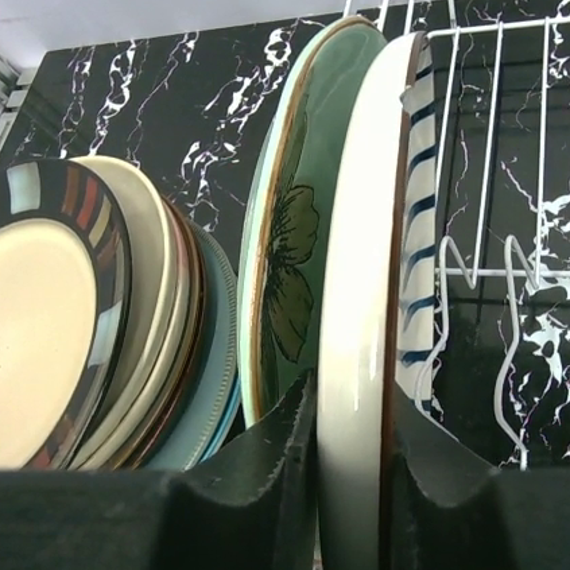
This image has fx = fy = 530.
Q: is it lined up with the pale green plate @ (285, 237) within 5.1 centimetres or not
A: yep
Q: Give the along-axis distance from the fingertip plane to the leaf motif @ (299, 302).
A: around 2 centimetres
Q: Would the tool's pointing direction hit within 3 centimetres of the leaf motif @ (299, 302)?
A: yep
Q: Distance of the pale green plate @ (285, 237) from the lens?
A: around 14 centimetres
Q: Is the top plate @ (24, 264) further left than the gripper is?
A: yep
